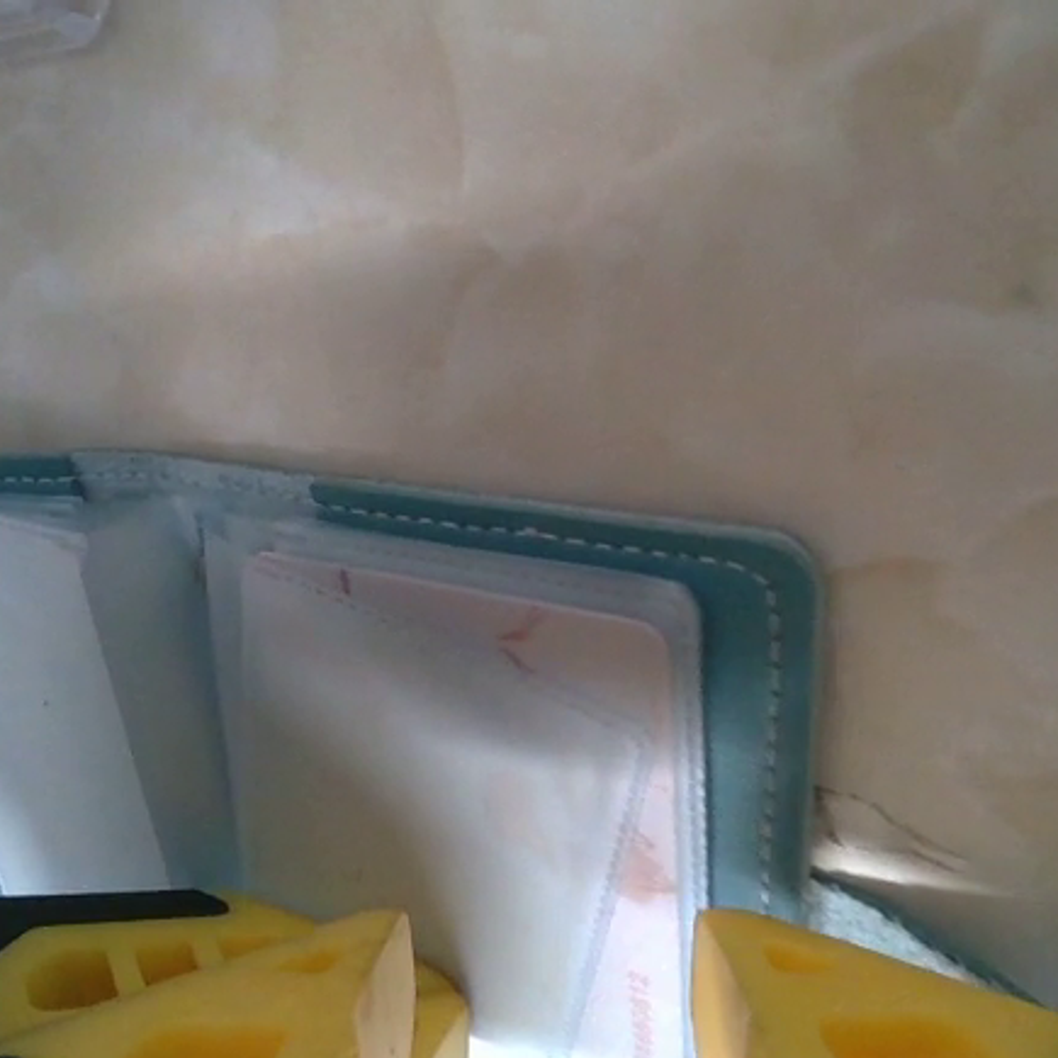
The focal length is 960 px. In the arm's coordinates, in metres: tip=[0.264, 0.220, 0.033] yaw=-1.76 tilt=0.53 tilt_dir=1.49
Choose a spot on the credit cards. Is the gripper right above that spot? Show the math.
Credit cards: at (499, 670)
Going straight down, the gripper lands at: (627, 851)
Offset right in the picture ≈ -0.015 m
Offset up in the picture ≈ 0.020 m
Picture right, in the arm's axes = (cos(yaw), sin(yaw)) = (cos(-1.76), sin(-1.76)) = (-0.188, -0.982)
Picture up, in the arm's axes = (-sin(yaw), cos(yaw)) = (0.982, -0.188)
Move = offset right · picture right + offset up · picture up = -0.015 · (-0.188, -0.982) + 0.020 · (0.982, -0.188) = (0.022, 0.011) m
Goal = tip + move = (0.264, 0.220) + (0.022, 0.011) = (0.286, 0.231) m
Length of the move = √(0.022² + 0.011²) = 0.025 m
Lined up (within 0.02 m)? 0.025 ≥ 0.02, so no
